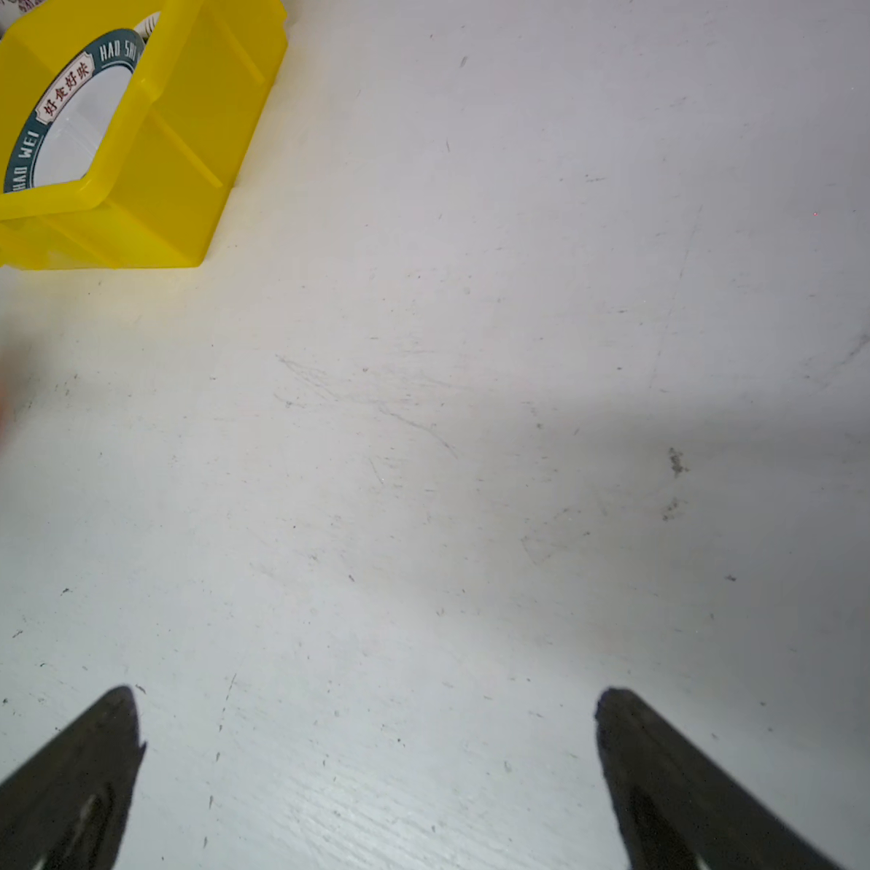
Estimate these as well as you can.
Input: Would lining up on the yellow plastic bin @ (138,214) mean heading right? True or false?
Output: False
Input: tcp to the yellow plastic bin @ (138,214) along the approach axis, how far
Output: 30 centimetres
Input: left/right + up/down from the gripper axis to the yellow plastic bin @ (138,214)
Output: Left by 15 centimetres and up by 6 centimetres
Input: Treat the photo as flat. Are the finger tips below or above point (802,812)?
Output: Above
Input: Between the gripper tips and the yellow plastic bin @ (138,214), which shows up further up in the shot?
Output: The yellow plastic bin @ (138,214)
